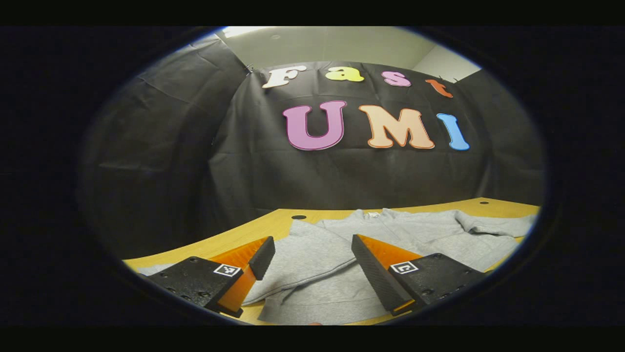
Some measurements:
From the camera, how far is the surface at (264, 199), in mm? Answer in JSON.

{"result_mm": 798}

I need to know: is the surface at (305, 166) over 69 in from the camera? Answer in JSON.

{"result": false}

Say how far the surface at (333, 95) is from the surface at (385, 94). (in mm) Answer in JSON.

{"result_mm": 329}

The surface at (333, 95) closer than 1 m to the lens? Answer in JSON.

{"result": true}

